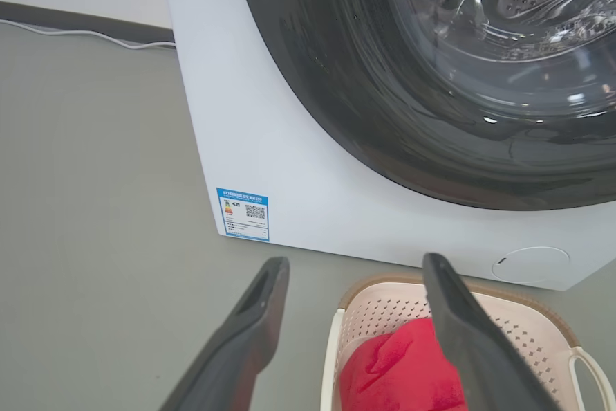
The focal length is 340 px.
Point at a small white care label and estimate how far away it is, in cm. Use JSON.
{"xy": [243, 206], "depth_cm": 46.5}
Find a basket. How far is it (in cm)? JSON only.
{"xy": [384, 302], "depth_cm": 41.0}
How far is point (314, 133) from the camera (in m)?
0.349
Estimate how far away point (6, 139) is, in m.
0.595
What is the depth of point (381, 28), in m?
0.262
